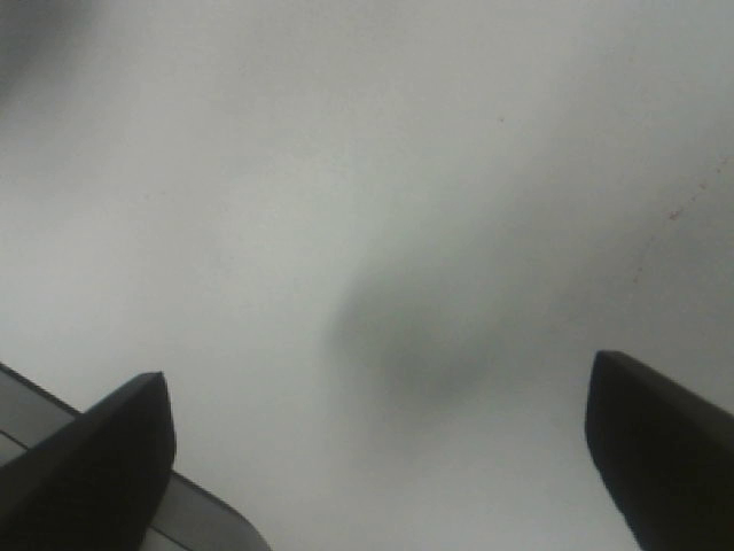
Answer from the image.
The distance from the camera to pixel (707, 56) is 0.167 meters.
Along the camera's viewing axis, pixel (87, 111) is 0.199 meters out.
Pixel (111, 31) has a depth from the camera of 0.195 meters.
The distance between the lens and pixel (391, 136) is 0.183 meters.
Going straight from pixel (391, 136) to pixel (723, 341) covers 0.119 meters.
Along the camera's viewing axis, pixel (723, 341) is 0.176 meters out.
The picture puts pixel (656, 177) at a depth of 0.173 meters.
